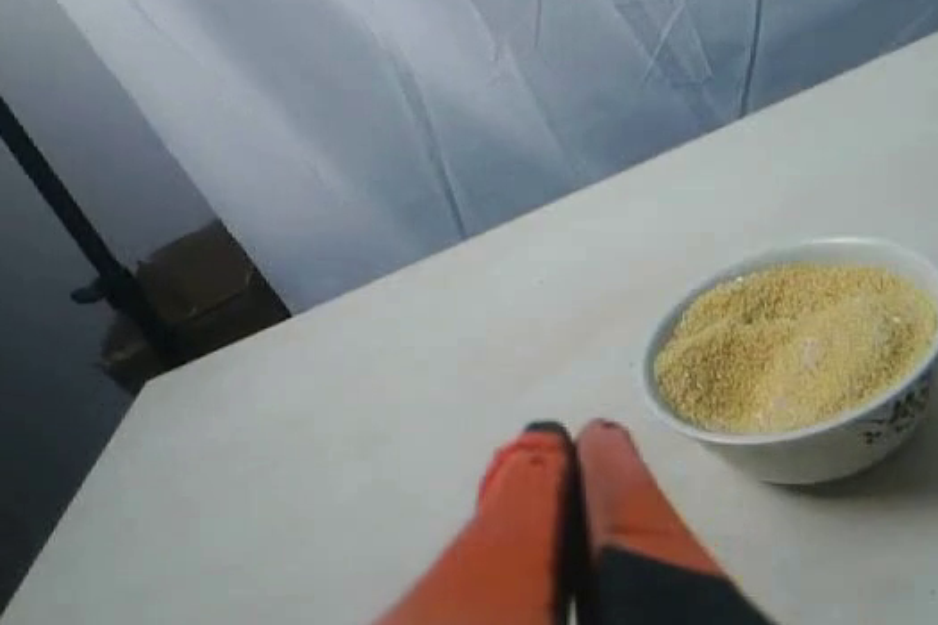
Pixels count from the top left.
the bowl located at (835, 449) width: 4.6 in
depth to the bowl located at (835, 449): 12.4 in
